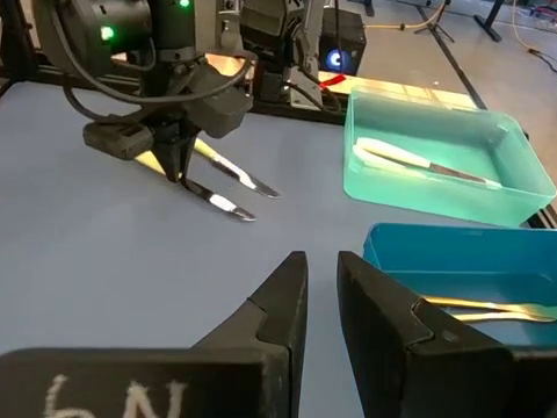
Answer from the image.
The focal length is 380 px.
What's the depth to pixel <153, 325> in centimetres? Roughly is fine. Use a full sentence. Relative to the camera, pixel <153, 325> sits at a depth of 32 centimetres.
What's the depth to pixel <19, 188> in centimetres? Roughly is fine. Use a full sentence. Relative to the camera, pixel <19, 188> sits at a depth of 41 centimetres.
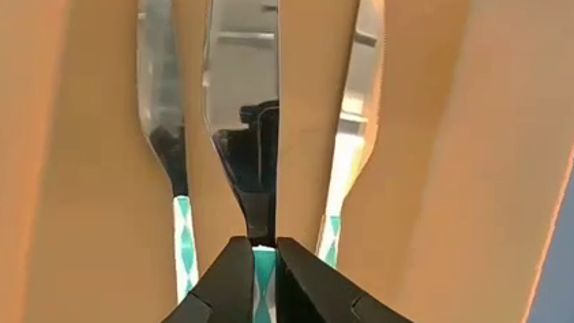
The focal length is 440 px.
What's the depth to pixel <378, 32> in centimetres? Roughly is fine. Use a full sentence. Relative to the camera, pixel <378, 32> sits at a depth of 20 centimetres.
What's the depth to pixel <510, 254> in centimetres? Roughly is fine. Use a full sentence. Relative to the camera, pixel <510, 254> sits at a depth of 19 centimetres.
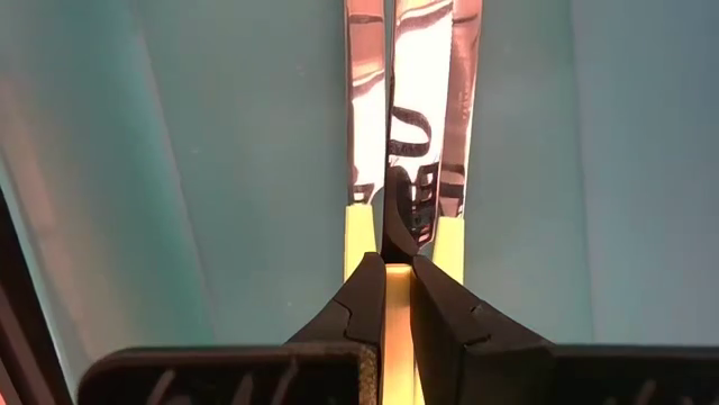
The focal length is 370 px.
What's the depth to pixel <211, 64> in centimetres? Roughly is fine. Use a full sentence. Relative to the camera, pixel <211, 64> sits at a depth of 15 centimetres.
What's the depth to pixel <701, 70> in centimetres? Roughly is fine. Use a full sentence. Relative to the camera, pixel <701, 70> sits at a depth of 15 centimetres.
